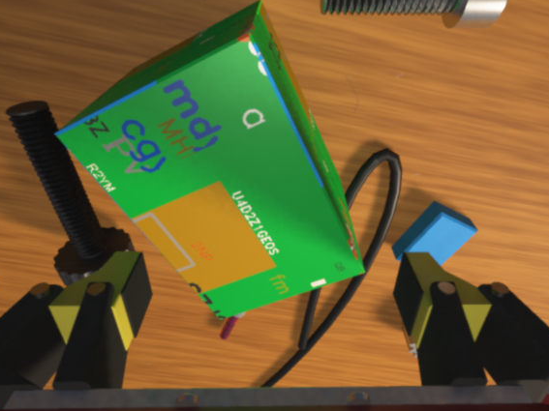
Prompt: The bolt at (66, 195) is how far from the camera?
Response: About 17.4 cm from the camera.

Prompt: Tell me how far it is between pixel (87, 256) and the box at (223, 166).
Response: 12.1 cm

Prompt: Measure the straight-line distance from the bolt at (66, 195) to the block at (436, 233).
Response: Estimated: 18.7 cm.

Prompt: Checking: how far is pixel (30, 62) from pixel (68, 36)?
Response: 2.2 cm or so.

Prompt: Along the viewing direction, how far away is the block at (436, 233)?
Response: The depth is 19.9 cm.

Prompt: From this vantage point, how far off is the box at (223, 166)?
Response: Around 11.0 cm.

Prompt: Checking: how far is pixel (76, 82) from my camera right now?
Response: It's roughly 16.8 cm from the lens.

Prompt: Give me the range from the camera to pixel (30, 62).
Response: Roughly 16.3 cm.

